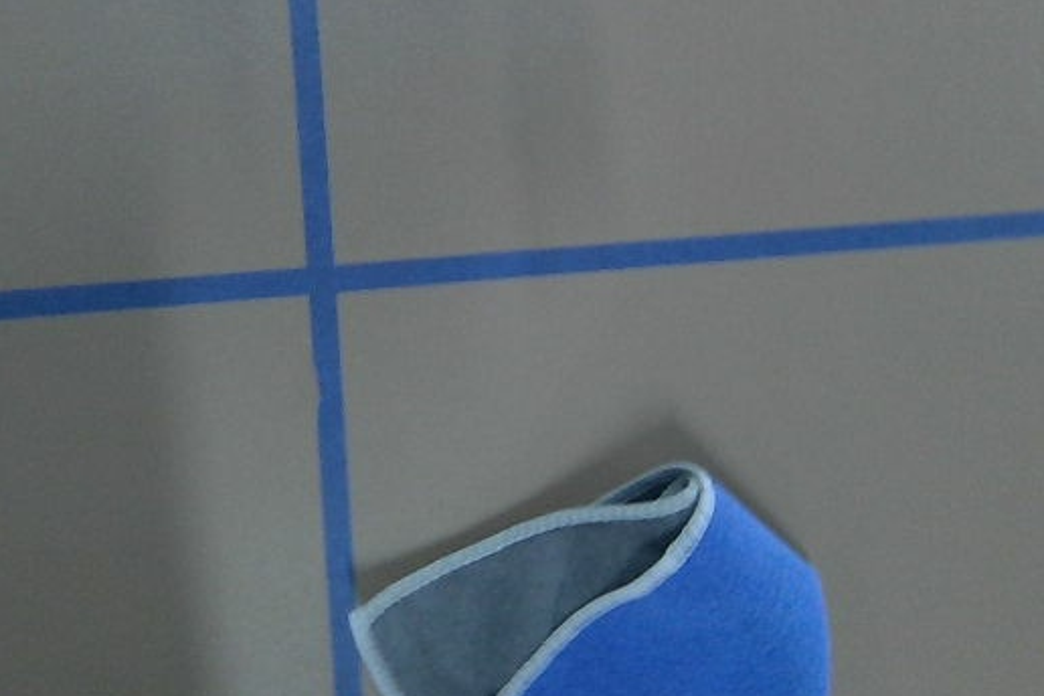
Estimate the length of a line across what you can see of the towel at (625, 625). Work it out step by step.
Real size ≈ 17.6 cm
Endpoints: (353, 625), (826, 625)
Size in the image = 826 − 353 = 473 px
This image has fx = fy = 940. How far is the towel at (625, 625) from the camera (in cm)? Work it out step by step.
Depth = focal length × real size / size in the image = 940 × 17.6 / 473 = 35.0 cm
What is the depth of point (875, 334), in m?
0.362
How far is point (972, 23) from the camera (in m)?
0.365
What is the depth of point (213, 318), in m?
0.338
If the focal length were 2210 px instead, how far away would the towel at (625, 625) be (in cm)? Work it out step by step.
Depth = focal length × real size / size in the image = 2210 × 17.6 / 473 = 82.2 cm
